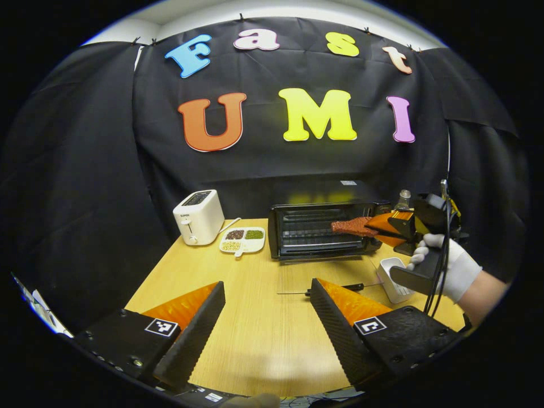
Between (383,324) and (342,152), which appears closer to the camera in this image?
(383,324)

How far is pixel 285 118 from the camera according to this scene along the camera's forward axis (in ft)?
2.218

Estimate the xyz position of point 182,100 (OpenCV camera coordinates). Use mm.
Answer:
(-387, -521, 597)

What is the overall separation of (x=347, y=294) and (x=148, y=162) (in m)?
0.889

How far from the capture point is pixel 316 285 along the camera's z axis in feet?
0.428

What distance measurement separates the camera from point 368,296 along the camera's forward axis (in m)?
0.332

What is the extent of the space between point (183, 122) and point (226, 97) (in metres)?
0.222

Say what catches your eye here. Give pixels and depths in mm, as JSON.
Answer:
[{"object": "black electric oven", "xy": [321, 229], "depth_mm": 544}, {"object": "pale wooden worktop", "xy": [259, 334], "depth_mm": 272}]

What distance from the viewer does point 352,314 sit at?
8.1cm

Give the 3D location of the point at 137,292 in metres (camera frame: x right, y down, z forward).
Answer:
(-0.398, 0.293, 0.361)

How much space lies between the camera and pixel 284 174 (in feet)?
2.455

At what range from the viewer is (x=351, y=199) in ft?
1.431

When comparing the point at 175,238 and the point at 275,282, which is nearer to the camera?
the point at 275,282

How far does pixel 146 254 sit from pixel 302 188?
0.780 m

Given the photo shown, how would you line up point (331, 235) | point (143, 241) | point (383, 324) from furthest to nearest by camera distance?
1. point (143, 241)
2. point (331, 235)
3. point (383, 324)

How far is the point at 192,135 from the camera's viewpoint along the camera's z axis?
667mm

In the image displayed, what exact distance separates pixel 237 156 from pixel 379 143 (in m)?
0.653

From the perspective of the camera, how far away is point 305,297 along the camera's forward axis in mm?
362
